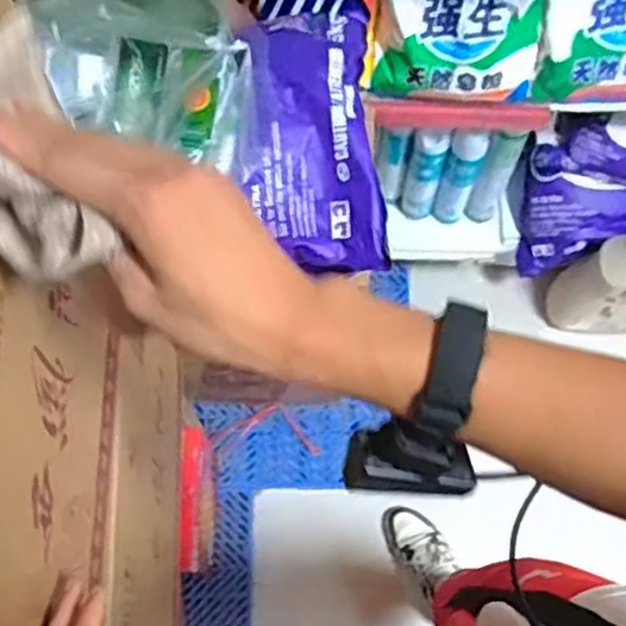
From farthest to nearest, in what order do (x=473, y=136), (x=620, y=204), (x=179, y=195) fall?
1. (x=620, y=204)
2. (x=473, y=136)
3. (x=179, y=195)

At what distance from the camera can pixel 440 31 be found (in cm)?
117.2

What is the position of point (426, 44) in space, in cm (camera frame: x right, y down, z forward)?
(16.4, -37.5, 118.0)

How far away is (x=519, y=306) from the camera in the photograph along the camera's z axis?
5.772ft

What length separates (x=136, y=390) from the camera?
712 millimetres

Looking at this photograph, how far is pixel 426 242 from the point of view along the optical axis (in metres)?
1.718

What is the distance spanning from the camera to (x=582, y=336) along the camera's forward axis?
5.933ft

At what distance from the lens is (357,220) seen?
35.94 inches

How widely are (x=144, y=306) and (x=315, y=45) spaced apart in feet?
2.183

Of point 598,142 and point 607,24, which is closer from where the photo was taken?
point 607,24

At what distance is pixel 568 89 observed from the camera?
1242mm

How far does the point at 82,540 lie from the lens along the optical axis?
20.56 inches

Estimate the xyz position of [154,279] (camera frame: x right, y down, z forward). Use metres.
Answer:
(-0.073, -0.013, 0.356)

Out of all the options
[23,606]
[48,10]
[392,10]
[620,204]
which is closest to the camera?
[23,606]

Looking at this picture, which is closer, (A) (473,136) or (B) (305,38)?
(B) (305,38)

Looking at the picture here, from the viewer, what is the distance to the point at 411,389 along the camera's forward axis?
0.360 m

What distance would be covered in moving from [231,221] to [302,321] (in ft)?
0.185

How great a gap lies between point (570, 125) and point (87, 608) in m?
1.351

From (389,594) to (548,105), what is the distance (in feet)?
3.465

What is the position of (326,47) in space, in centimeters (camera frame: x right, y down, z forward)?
(1.6, -29.8, 94.8)

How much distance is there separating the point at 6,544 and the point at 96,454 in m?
0.173

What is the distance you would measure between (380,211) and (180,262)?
1.899 ft

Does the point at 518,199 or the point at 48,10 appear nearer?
the point at 48,10
